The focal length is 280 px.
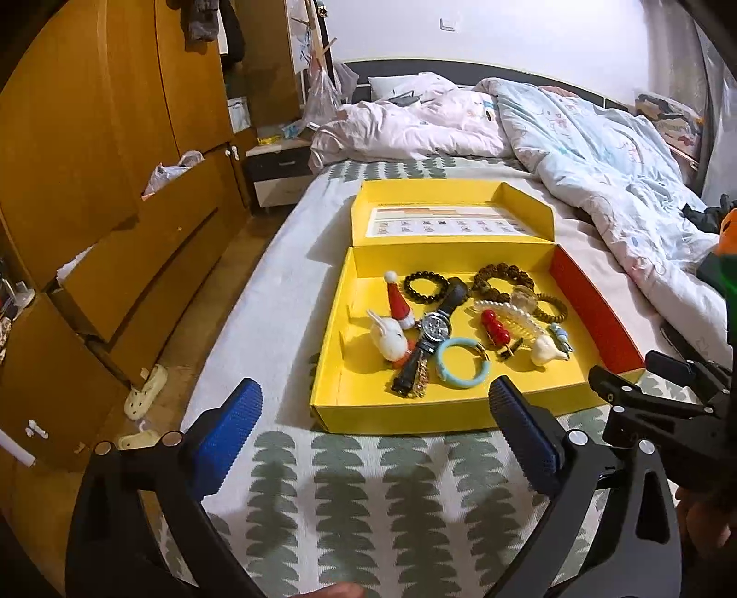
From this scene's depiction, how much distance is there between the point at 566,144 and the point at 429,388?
1.163 metres

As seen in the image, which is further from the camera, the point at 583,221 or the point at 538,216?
the point at 583,221

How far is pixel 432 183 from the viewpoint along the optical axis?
59.9cm

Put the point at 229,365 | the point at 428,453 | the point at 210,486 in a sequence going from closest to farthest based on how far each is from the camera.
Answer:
the point at 210,486 → the point at 428,453 → the point at 229,365

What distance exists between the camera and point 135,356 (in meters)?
0.675

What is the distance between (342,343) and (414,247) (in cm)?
17.9

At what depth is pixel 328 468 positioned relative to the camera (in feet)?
0.754

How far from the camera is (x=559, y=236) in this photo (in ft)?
1.570

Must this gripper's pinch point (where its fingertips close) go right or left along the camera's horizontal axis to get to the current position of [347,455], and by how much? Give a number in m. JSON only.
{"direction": "left", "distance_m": 0.022}

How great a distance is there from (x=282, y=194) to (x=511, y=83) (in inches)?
54.37

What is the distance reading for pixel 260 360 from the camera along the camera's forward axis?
1.085 ft

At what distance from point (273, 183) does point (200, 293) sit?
777 millimetres

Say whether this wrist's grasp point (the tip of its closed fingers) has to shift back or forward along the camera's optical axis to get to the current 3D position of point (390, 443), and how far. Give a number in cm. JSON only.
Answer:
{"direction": "forward", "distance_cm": 11.9}

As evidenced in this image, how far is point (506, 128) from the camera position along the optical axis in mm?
863

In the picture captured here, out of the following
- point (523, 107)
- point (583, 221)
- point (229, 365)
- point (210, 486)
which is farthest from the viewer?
point (523, 107)

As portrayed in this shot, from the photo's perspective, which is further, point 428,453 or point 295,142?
point 295,142

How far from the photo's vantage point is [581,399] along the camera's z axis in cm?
20.8

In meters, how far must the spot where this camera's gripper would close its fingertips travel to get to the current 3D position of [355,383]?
0.175

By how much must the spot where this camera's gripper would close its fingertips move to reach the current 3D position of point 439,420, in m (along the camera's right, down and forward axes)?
(0.060, 0.070, 0.096)

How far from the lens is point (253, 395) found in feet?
0.335

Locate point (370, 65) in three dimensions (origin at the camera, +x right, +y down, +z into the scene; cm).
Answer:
(-0.1, -138.6, 125.8)

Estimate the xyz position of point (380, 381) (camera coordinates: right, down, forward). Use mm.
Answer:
(11, 86, 295)

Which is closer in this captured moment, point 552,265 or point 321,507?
point 321,507

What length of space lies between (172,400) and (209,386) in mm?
687

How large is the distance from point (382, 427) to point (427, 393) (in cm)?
6.2

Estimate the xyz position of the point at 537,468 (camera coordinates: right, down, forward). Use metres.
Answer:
(0.051, 0.051, 0.064)

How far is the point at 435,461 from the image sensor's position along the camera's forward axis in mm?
232
